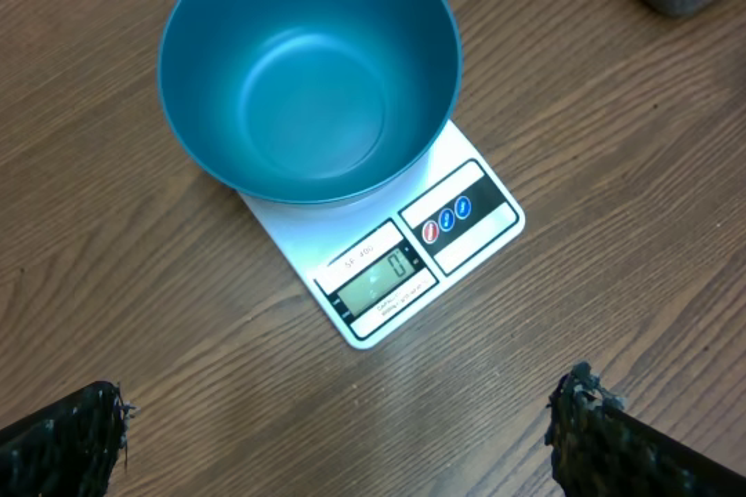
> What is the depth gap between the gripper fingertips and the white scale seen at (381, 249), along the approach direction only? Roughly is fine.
approx. 8 inches
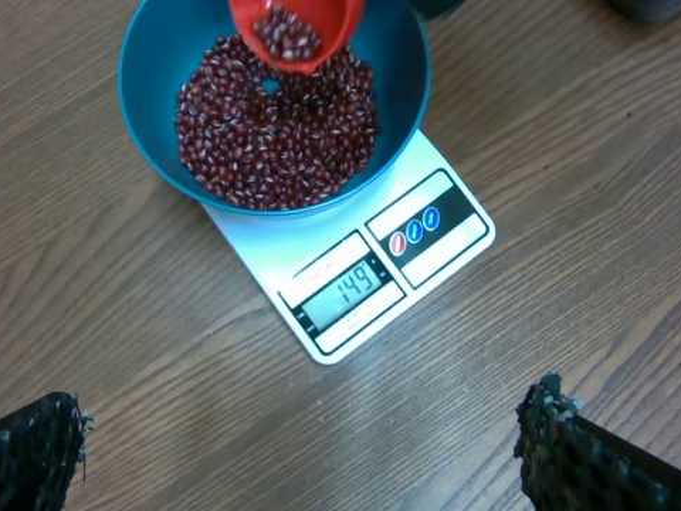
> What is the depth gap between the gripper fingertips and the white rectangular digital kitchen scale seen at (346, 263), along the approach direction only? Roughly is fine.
approx. 8 inches
